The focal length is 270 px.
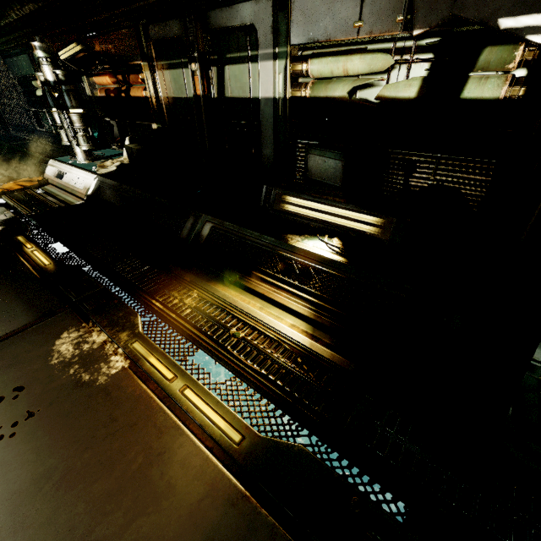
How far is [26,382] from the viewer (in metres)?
2.24

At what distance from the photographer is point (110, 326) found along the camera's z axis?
2.70 m

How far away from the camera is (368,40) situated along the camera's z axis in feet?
11.6

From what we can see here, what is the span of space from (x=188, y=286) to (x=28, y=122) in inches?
605

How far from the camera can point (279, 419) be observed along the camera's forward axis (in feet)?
14.2

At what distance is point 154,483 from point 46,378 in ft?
4.54

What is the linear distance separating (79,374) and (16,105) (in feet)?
52.2

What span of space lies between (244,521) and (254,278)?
88.8 inches

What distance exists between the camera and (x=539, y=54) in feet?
8.55

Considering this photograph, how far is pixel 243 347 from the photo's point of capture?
253cm

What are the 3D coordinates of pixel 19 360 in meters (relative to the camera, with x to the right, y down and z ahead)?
(-2.26, 0.81, 2.43)

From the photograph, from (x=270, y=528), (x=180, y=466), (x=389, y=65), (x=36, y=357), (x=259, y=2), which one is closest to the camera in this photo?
(x=270, y=528)

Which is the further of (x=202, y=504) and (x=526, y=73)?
(x=526, y=73)

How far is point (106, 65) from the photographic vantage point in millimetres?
6957

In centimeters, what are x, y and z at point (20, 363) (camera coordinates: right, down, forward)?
(-221, 83, 240)

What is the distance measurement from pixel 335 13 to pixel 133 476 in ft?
17.0

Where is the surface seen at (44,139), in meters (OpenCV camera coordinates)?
(-8.65, -4.99, 10.34)

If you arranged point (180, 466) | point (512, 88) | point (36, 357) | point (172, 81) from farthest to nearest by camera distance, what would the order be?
point (172, 81) > point (512, 88) > point (36, 357) > point (180, 466)

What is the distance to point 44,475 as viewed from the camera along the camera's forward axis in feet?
5.58

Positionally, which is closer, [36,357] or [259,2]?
[36,357]

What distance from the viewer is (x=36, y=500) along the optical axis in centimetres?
160

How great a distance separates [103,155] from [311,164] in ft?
22.6
